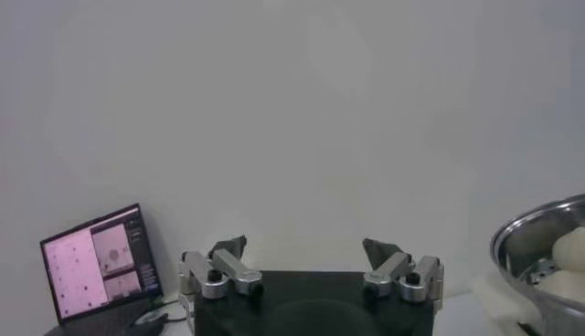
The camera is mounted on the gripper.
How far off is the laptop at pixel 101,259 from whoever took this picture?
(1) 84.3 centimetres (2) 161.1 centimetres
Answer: 1
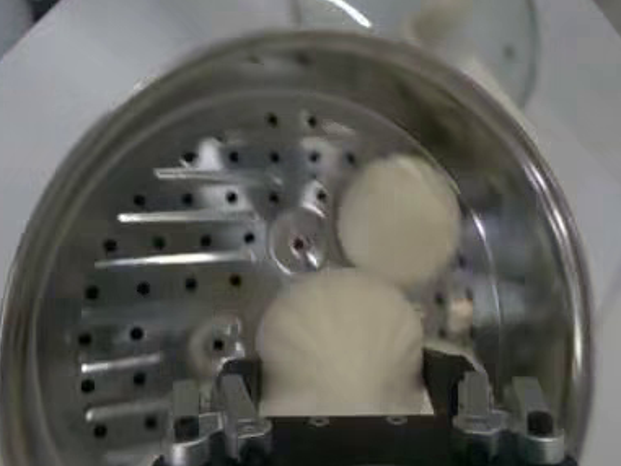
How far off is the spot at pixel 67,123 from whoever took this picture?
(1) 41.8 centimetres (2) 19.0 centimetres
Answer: 1
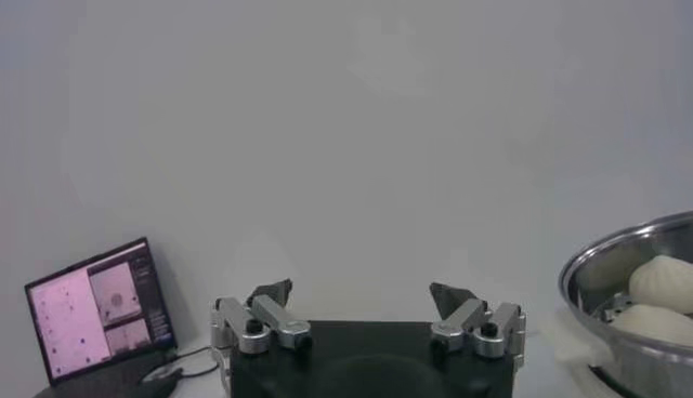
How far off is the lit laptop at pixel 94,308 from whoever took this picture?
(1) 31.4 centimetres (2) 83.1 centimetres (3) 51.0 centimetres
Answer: 2
